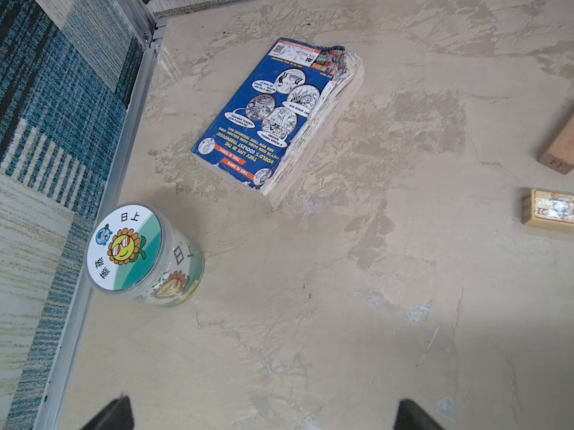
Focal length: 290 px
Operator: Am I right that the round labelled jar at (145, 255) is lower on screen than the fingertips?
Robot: No
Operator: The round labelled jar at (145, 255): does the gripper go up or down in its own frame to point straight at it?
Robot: Down
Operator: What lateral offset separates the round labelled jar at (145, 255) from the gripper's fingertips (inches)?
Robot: Left by 3.9 inches
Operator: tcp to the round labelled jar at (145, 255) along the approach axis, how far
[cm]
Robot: About 15.4 centimetres
